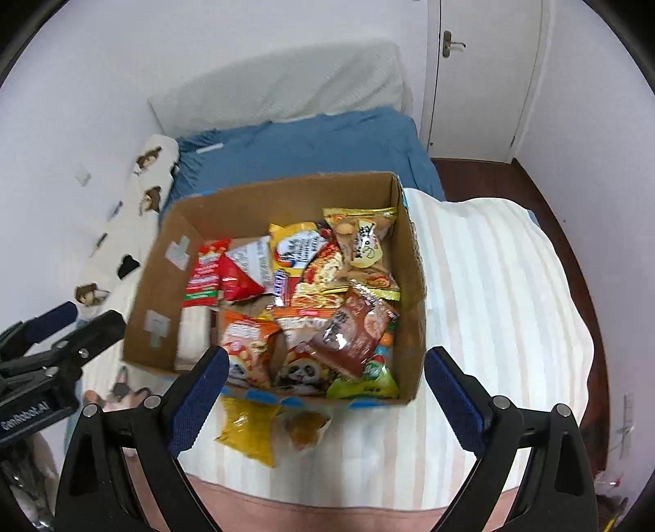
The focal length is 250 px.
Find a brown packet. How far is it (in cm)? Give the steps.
Position in the image: (348, 339)
Endpoints: (330, 367), (374, 295)
Span in pixels = sqrt((374 - 330)^2 + (367 - 295)^2) = 84 px
Actual span: about 8.9 cm
Depth = focal length * actual span / span in pixels = 250 * 8.9 / 84 = 26.5 cm
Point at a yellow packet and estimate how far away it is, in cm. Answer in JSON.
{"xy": [249, 422], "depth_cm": 26.6}
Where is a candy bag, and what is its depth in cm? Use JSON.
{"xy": [246, 340], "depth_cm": 28.6}
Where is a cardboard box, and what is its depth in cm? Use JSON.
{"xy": [244, 211], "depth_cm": 35.5}
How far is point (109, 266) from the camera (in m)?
0.749
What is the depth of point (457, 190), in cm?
147.9
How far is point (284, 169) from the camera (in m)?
1.043
